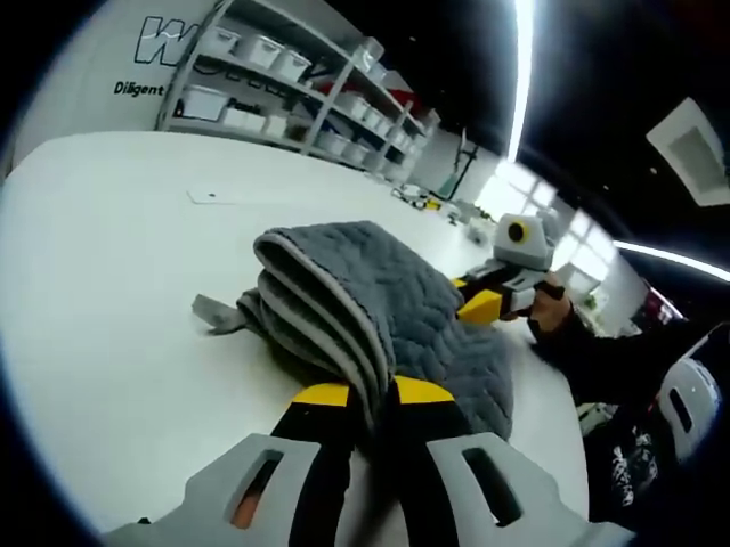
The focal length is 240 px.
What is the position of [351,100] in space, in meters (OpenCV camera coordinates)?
(-0.209, -2.075, 2.391)

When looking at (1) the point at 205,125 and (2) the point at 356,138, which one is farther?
(2) the point at 356,138

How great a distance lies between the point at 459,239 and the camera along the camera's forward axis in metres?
0.94

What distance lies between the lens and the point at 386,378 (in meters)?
0.10

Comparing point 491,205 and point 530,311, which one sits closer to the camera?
point 530,311

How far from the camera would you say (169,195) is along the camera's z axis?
0.21 meters

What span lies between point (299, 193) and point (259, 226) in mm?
215

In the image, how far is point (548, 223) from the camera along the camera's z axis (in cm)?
22.9

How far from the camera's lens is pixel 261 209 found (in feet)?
1.00

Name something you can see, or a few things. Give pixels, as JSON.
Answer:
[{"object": "white table", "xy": [104, 296]}, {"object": "grey towel", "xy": [378, 308]}]

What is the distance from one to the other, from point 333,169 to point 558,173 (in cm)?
555.6

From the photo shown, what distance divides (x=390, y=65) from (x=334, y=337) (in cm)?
455.3

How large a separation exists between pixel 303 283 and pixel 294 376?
0.199 feet

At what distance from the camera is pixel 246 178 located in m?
0.39

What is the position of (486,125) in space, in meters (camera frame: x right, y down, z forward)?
(2.450, -3.062, 3.947)

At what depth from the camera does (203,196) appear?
0.834 ft

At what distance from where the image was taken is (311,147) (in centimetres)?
234.4

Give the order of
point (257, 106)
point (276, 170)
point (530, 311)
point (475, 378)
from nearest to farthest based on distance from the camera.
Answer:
1. point (475, 378)
2. point (530, 311)
3. point (276, 170)
4. point (257, 106)
